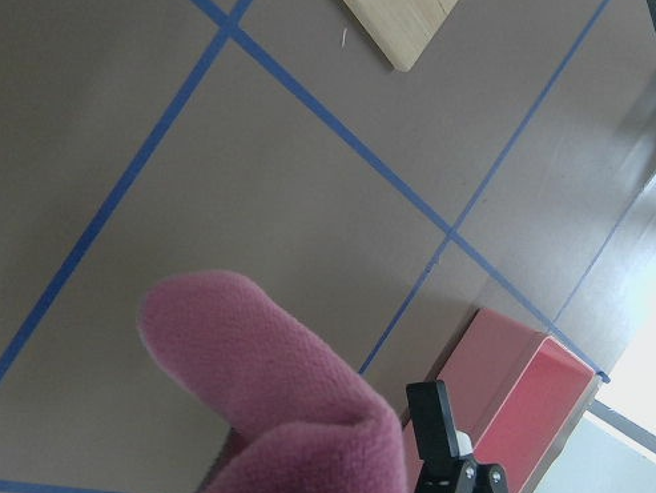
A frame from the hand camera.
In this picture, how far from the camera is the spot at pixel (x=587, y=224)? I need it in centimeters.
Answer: That's 96.1 cm.
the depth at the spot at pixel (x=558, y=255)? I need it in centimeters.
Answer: Approximately 94.2 cm.
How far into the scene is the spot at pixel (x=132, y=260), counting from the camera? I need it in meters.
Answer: Roughly 0.475 m.
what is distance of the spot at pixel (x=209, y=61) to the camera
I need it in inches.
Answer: Its depth is about 17.7 in.
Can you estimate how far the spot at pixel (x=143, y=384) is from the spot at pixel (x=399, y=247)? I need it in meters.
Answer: ~0.308 m
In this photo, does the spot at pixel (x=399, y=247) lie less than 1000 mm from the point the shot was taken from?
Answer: yep
